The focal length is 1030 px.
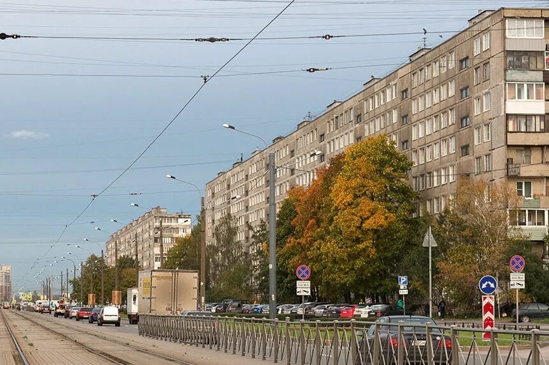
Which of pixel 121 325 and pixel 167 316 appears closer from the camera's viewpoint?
pixel 167 316

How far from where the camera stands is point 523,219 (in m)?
73.6

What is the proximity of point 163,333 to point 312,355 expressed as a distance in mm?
22067

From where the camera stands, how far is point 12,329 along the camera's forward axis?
2456 inches

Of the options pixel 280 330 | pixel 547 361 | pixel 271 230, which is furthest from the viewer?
pixel 271 230

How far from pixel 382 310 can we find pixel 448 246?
21.7ft

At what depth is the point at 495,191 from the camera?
65.3 m

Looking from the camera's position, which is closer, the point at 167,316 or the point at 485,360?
the point at 485,360

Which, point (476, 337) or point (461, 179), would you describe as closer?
point (476, 337)

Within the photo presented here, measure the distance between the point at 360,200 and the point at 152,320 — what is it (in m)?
31.2

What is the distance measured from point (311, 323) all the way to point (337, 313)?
165ft

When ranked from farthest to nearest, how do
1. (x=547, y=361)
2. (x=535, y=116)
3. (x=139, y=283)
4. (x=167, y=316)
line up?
(x=535, y=116)
(x=139, y=283)
(x=167, y=316)
(x=547, y=361)

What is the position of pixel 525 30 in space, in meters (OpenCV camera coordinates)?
(17.81, -10.81, 73.04)

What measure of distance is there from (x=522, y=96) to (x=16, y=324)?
40439 millimetres

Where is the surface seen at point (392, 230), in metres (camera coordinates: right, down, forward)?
(8.82, 3.61, 76.99)

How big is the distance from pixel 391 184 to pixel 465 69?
408 inches

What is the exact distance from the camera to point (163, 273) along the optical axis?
5848cm

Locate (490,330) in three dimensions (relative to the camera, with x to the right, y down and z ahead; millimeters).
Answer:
(3330, 2297, 15796)

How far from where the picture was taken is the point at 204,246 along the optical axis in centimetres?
6071

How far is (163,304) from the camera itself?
58.2 meters

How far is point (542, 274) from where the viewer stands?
6686 cm

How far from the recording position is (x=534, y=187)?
73190 mm

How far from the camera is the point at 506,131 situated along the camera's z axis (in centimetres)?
7242
